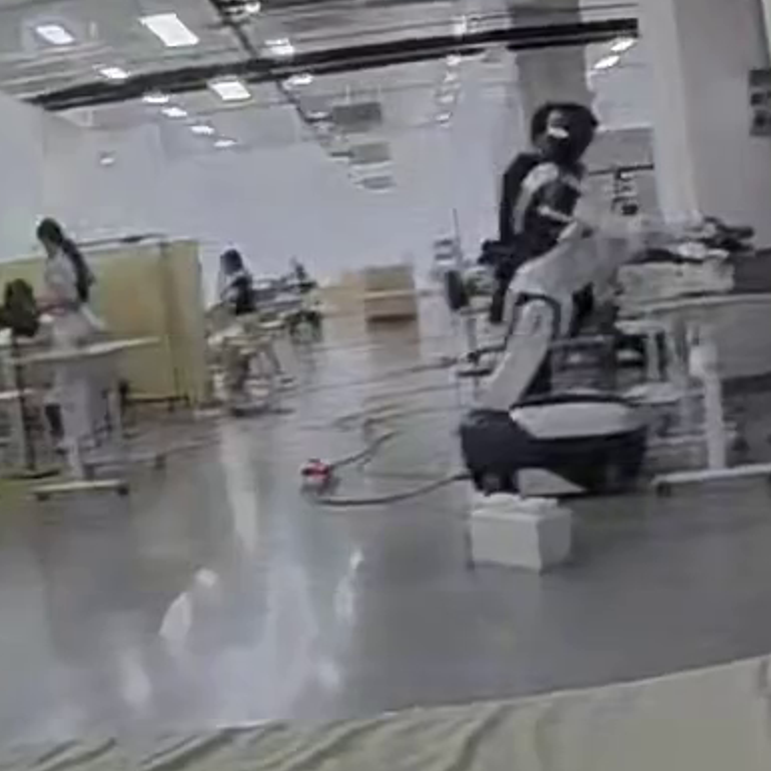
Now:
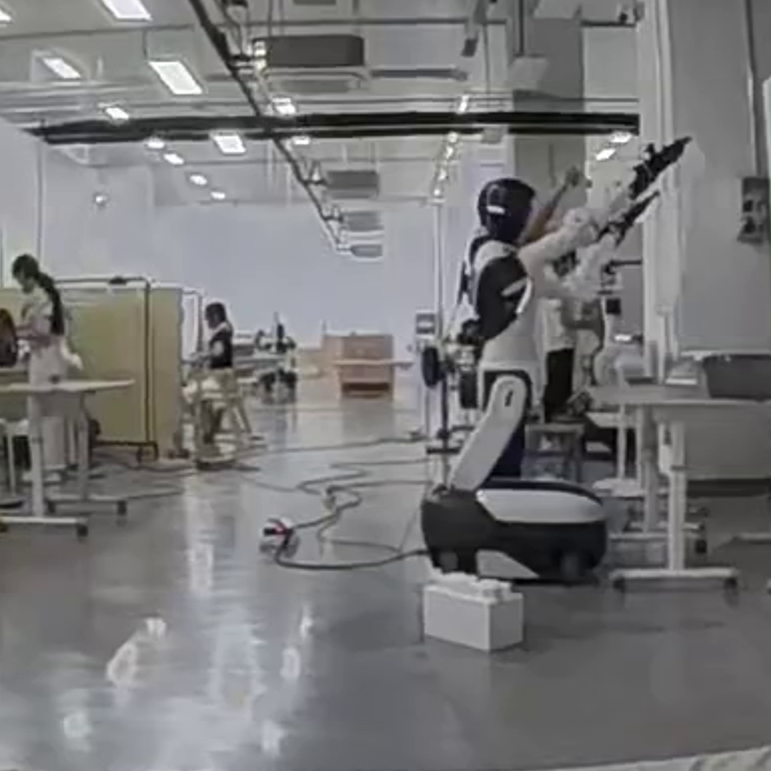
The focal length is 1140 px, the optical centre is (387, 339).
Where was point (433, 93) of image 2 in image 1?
[429, 17]
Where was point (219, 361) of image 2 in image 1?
[241, 307]
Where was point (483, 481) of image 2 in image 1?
[518, 400]
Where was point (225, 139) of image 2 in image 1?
[225, 86]
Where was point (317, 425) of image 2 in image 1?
[346, 361]
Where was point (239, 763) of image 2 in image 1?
[300, 708]
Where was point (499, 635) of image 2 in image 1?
[549, 552]
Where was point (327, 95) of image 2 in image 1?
[323, 31]
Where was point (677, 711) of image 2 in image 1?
[735, 612]
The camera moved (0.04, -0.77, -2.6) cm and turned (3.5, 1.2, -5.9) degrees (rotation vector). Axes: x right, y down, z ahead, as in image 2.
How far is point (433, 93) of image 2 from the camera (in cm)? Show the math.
Match in image 1: (429, 17)
Lens distortion: too large to triangulate
Estimated depth ≈ 813.7 cm
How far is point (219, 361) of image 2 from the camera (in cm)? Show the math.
Match in image 1: (241, 307)
Lens distortion: small
Corrected for the turn = (241, 307) rotated by (-3.5, -1.2, 5.9) degrees = (217, 360)
Disparity in x = 217 - 219 = -2 px, too small to triangulate
Estimated depth ≈ 752.9 cm
